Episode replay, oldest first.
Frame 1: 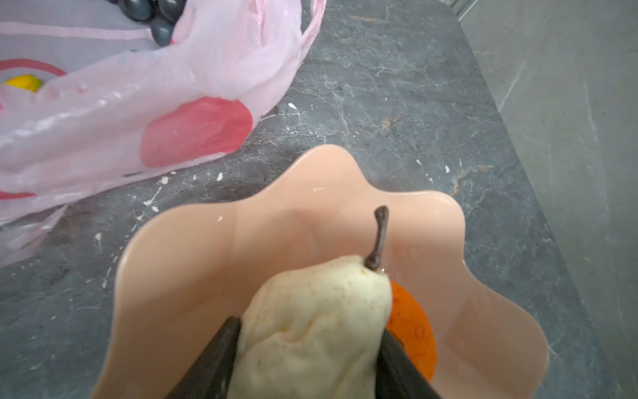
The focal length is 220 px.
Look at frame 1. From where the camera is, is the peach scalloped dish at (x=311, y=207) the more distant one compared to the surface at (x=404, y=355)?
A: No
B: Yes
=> B
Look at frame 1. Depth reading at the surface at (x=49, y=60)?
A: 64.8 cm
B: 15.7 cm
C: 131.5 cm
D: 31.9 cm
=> B
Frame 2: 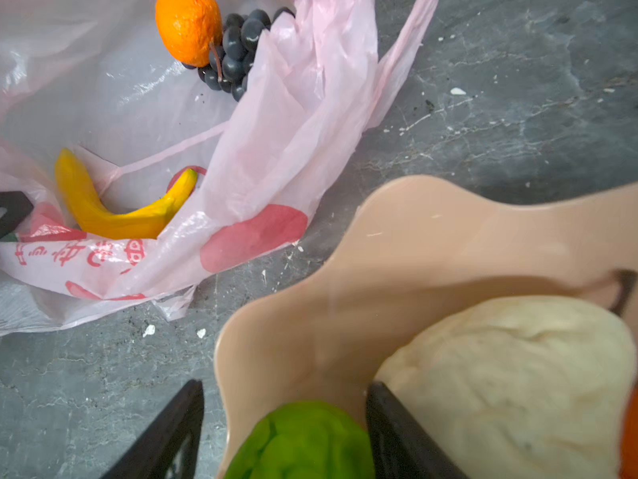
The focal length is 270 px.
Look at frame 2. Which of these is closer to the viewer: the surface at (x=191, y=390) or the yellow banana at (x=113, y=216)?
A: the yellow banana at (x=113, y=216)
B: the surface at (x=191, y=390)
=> B
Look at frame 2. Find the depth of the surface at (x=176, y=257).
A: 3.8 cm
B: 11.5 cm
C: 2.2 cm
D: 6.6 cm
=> B
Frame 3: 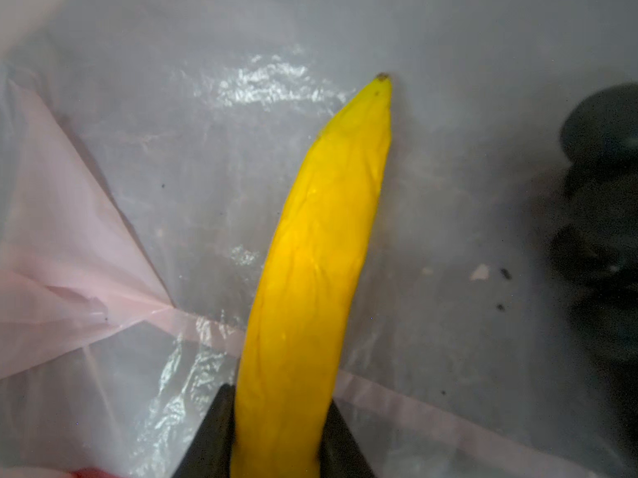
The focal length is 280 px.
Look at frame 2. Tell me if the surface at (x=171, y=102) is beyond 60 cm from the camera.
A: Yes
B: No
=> B
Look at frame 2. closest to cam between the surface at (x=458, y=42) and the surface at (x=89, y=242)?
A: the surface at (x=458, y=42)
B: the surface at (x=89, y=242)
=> B
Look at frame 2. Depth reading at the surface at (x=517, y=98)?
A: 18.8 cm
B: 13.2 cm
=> A
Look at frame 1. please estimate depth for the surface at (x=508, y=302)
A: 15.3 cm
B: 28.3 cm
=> A
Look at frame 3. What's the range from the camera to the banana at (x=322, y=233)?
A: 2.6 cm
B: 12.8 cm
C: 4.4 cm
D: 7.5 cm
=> D
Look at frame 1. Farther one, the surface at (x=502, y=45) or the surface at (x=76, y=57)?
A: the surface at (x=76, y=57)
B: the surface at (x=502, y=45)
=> B
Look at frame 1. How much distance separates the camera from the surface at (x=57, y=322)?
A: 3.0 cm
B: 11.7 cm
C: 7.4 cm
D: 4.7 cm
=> B
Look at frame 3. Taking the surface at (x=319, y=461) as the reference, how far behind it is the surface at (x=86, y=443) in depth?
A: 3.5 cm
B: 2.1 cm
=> B
